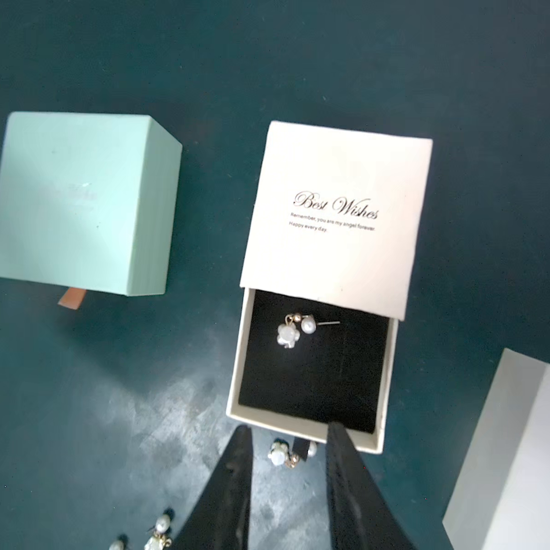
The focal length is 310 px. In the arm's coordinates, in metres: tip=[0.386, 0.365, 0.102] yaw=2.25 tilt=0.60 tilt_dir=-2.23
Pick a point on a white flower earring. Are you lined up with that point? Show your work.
White flower earring: pixel (287, 333)
Spot straight below the gripper: (298, 389)
Error right in the image ≈ -0.005 m
Error up in the image ≈ 0.029 m
Image right, in the arm's axes = (cos(yaw), sin(yaw)) = (cos(2.25), sin(2.25)) = (-0.628, 0.778)
Image up, in the arm's axes = (-sin(yaw), cos(yaw)) = (-0.778, -0.628)
Move = error right · image right + error up · image up = -0.005 · (-0.628, 0.778) + 0.029 · (-0.778, -0.628) = (-0.019, -0.022) m
Target = tip + move = (0.386, 0.365) + (-0.019, -0.022) = (0.367, 0.343) m
Distance to move = √((-0.019)² + (-0.022)²) = 0.029 m
Lined up (within 0.02 m)? 0.029 ≥ 0.02, so no
